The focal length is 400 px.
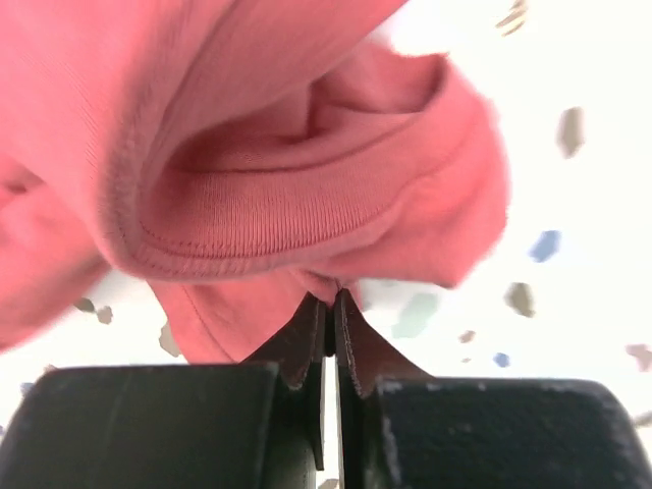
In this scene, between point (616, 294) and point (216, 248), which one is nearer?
point (216, 248)

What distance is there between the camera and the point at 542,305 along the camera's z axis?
0.577 feet

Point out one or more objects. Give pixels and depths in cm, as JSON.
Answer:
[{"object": "t-shirt", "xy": [265, 183], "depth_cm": 12.5}]

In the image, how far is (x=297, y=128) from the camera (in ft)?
0.457

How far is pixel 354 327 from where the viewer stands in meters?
0.103

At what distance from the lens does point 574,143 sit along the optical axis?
15.4 cm

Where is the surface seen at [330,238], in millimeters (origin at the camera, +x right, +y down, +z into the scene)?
(-1, -4, 124)

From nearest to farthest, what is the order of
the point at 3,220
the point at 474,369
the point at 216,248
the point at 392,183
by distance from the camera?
the point at 216,248 < the point at 392,183 < the point at 3,220 < the point at 474,369

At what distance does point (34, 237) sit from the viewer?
15.8cm

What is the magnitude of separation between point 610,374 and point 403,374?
200 millimetres

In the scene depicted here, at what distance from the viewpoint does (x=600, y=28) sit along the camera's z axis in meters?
0.141

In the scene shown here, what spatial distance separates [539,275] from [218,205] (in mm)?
136

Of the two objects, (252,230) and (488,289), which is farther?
(488,289)

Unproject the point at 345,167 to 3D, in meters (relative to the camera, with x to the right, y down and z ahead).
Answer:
(0.004, -0.028, 0.133)

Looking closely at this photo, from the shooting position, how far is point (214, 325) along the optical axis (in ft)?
0.595

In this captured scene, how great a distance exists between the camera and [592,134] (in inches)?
6.00

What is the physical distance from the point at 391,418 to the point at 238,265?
0.090 meters

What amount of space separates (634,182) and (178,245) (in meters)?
0.170
